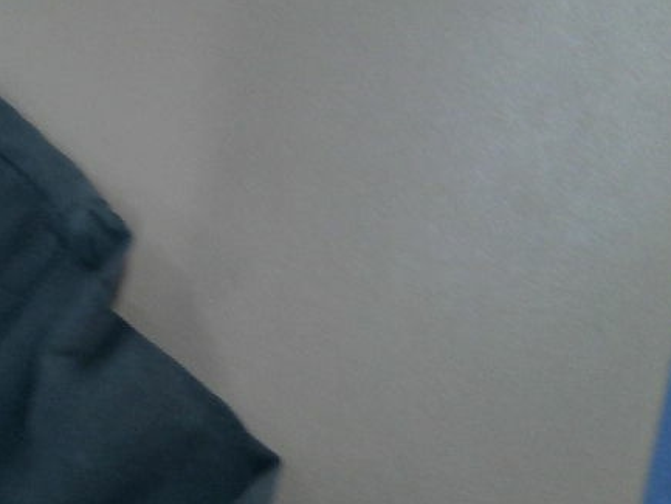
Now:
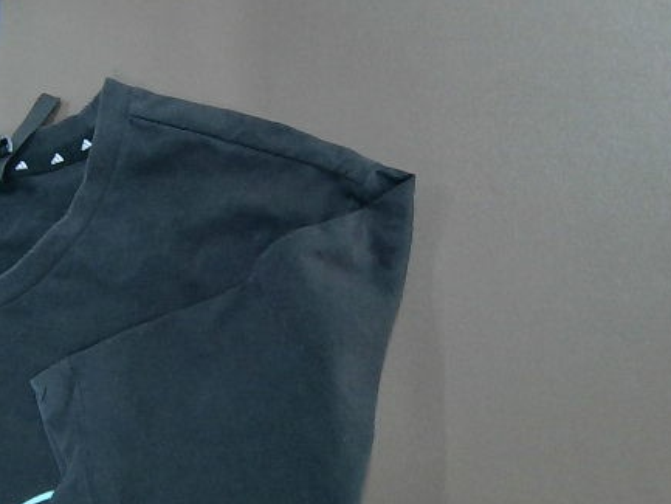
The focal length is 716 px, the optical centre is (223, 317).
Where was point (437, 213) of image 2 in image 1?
[156, 288]
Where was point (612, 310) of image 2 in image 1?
[320, 491]
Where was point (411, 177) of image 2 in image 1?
[131, 232]
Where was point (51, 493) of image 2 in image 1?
out of view
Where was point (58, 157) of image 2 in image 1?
out of view
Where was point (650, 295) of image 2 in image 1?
[369, 485]
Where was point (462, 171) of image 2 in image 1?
[203, 243]
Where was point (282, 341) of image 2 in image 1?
out of view
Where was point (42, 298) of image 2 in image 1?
out of view
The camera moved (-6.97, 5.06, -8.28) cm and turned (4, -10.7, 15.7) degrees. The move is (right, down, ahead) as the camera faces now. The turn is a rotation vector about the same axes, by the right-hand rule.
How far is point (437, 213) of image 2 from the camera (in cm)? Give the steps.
Match in image 1: (156, 288)
Lens distortion: small
Without the rotation = (156, 288) rotated by (-4, 10.7, -15.7) degrees = (290, 338)
Disparity in x = 290 - 437 = -147 px
Pixels from centre = 290 - 223 = 67 px
Depth = (focal length * move right - pixels from centre * move ahead) / disparity = (716 * (-6.97) - 67 * (-8.28)) / (-147) = (-4990.52 - (-554.76)) / (-147) = -4435.76 / (-147) = 30.2 cm
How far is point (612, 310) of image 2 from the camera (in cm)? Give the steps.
Match in image 1: (320, 491)
Lens distortion: small
Without the rotation = (320, 491) rotated by (-4, 10.7, -15.7) degrees = (518, 500)
Disparity in y = 500 - 310 = 190 px
Pixels from centre = 500 - 317 = 183 px
Depth = (focal length * move down - pixels from centre * move ahead) / disparity = (716 * 5.06 - 183 * (-8.28)) / 190 = (3622.96 - (-1515.24)) / 190 = 5138.2 / 190 = 27.0 cm
